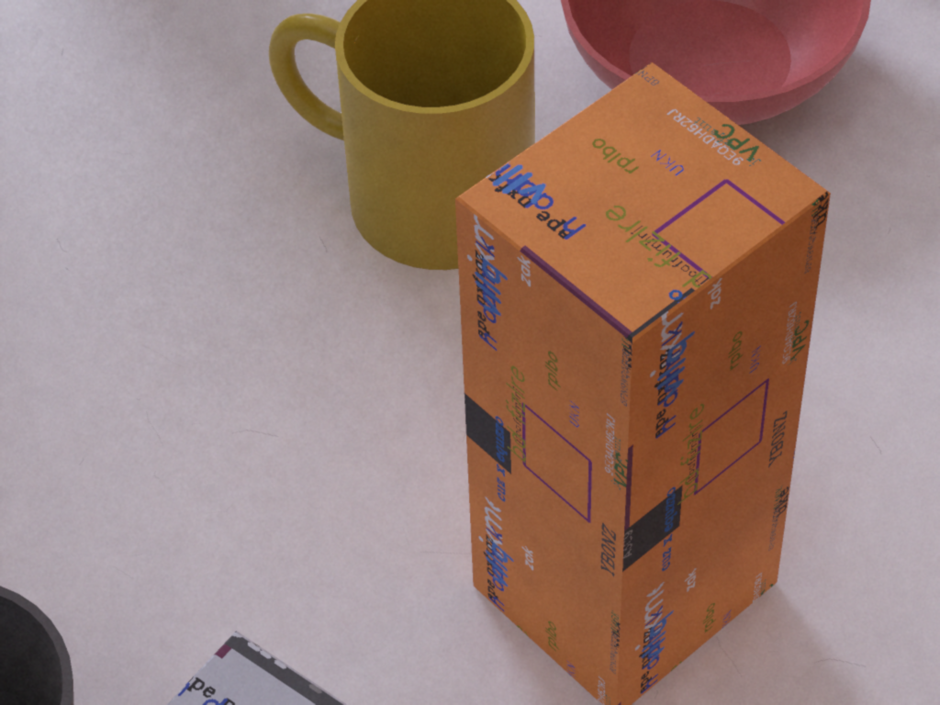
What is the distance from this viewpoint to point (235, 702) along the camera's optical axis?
55.6cm

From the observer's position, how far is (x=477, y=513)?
31.12 inches

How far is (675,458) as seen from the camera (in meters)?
0.705

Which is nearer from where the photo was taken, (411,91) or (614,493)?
(614,493)

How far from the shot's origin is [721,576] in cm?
78.8

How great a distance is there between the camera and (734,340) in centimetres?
68.4

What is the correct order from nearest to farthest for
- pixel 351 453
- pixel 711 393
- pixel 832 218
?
1. pixel 711 393
2. pixel 351 453
3. pixel 832 218

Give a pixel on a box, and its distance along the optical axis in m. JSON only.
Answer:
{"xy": [634, 377], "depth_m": 0.653}

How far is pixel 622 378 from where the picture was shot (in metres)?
0.656

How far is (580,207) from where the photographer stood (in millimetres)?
668

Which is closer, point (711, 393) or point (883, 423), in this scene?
point (711, 393)

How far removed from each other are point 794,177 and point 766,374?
6.9 cm

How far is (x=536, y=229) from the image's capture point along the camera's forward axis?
0.664 m

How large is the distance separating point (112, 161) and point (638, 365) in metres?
0.369

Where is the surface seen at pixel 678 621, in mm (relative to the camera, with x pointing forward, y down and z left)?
(786, 88, -68)

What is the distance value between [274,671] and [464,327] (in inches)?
7.13

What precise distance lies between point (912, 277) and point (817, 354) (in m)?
0.053

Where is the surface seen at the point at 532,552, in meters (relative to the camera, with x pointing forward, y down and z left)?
(0.773, 0.064, -0.020)
